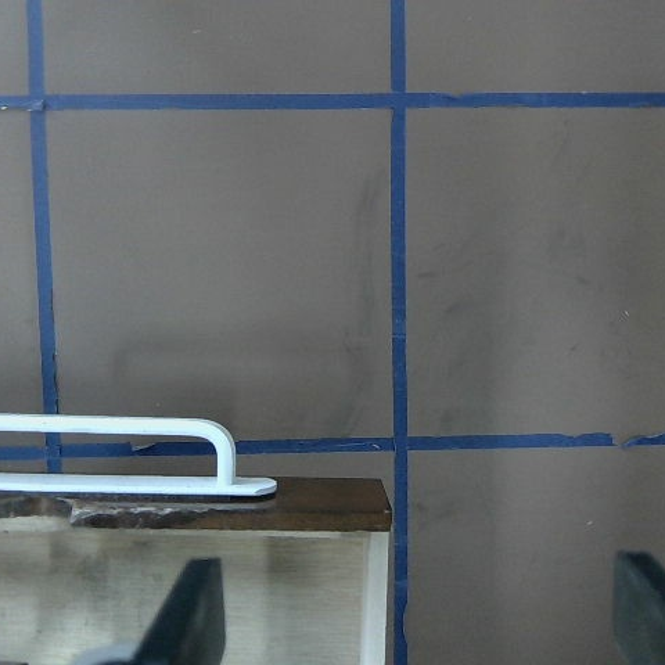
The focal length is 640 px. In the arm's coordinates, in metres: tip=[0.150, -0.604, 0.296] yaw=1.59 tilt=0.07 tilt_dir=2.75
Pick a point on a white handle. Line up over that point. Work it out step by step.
White handle: at (74, 421)
Where the gripper would land: (373, 400)
Offset right in the picture ≈ -0.150 m
Offset up in the picture ≈ 0.013 m (measured in the arm's xy plane; from this camera angle, the point appears below the landing spot)
Picture right, in the arm's axes = (cos(yaw), sin(yaw)) = (cos(1.59), sin(1.59)) = (-0.019, 1.000)
Picture up, in the arm's axes = (-sin(yaw), cos(yaw)) = (-1.000, -0.019)
Move = offset right * picture right + offset up * picture up = -0.150 * (-0.019, 1.000) + 0.013 * (-1.000, -0.019) = (-0.010, -0.150) m
Goal = tip + move = (0.150, -0.604) + (-0.010, -0.150) = (0.140, -0.754) m
Distance to move = sqrt((-0.010)^2 + (-0.150)^2) = 0.150 m
Already lined up (within 0.02 m)? 0.150 >= 0.02, so no
